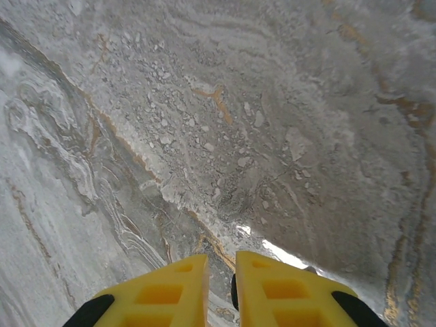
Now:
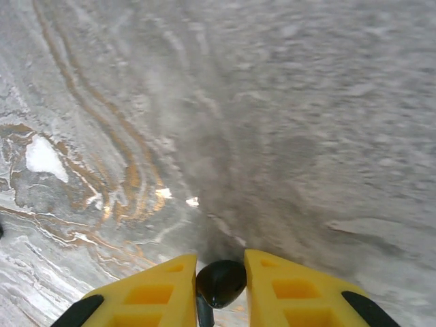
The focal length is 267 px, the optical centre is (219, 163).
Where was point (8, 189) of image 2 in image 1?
[230, 320]
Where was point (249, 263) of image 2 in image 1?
on the gripper
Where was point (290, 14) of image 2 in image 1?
out of view
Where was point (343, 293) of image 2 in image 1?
on the gripper
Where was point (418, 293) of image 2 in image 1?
out of view
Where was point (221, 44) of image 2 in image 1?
out of view
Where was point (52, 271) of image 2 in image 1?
out of view
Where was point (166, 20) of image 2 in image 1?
out of view
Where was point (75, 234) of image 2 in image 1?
out of view
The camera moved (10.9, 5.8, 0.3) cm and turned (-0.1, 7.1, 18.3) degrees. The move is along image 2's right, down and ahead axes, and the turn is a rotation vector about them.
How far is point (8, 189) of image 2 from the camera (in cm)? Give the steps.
In image 1: (230, 320)
Lens distortion: small
Corrected for the turn = (230, 320) rotated by (0.1, -7.1, -18.3) degrees = (246, 312)
Disparity in x = 246 - 8 = 238 px
Pixels from centre = 246 - 219 = 27 px
Depth = (focal length * move right - pixels from centre * move ahead) / disparity = (267 * 10.9 - 27 * 0.3) / 238 = (2910.3 - 8.1) / 238 = 2902.2 / 238 = 12.2 cm
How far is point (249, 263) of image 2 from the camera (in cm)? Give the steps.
In image 1: it moves with the camera, so can't triangulate
Depth by eye ≈ 8.0 cm
